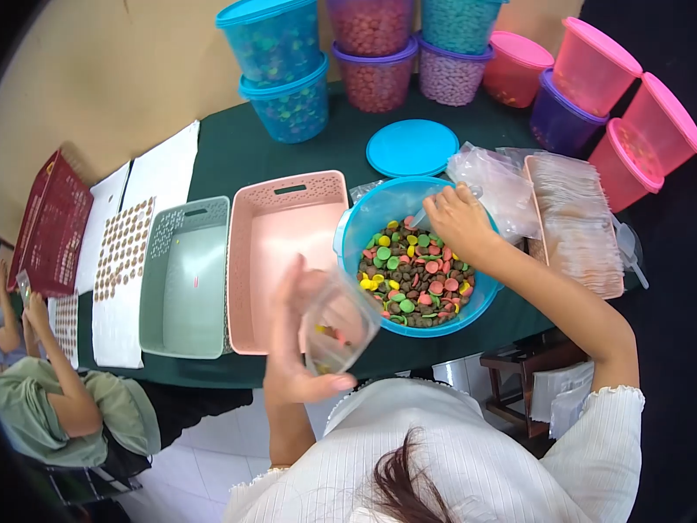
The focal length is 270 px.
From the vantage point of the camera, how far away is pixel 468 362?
110.9cm

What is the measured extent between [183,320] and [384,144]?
0.585 m

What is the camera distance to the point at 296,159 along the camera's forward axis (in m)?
0.630

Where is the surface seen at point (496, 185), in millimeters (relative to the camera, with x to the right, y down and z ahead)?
(277, -144, 435)

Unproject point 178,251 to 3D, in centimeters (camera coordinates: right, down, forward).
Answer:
(-41.6, -2.0, 55.6)

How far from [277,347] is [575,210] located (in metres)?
0.513

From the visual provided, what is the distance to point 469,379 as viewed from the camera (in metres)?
1.078

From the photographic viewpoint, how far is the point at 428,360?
434 mm

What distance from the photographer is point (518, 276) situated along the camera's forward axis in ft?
0.775

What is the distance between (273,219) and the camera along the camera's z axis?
0.561 m

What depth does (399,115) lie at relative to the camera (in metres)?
0.743

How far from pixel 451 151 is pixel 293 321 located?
0.475 meters

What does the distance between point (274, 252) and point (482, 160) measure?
461 mm

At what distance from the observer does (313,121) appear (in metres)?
0.574

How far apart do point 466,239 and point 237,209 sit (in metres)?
0.425

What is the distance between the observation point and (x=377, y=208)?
53.0 centimetres

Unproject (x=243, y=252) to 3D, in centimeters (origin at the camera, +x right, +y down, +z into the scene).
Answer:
(-21.3, -1.7, 51.0)

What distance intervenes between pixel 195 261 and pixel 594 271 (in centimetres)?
83.1
